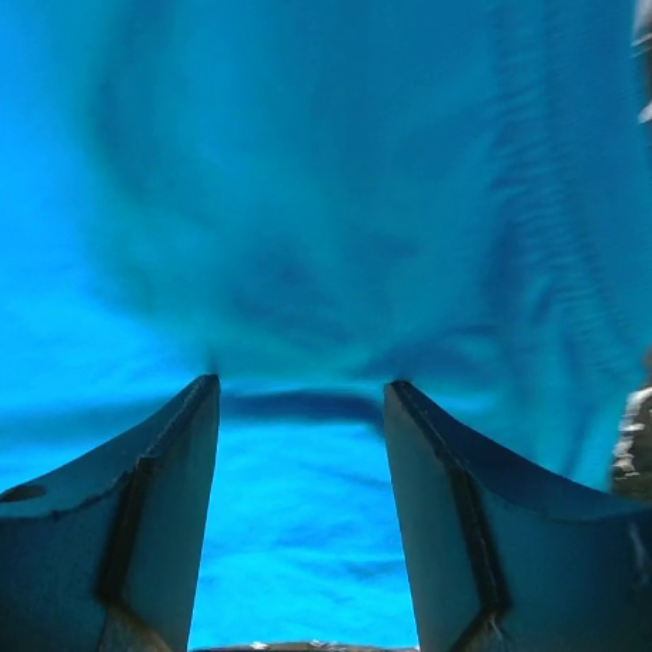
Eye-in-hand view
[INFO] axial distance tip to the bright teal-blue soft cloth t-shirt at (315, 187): 1.5 cm.
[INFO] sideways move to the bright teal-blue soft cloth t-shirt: Right: 0.4 cm.
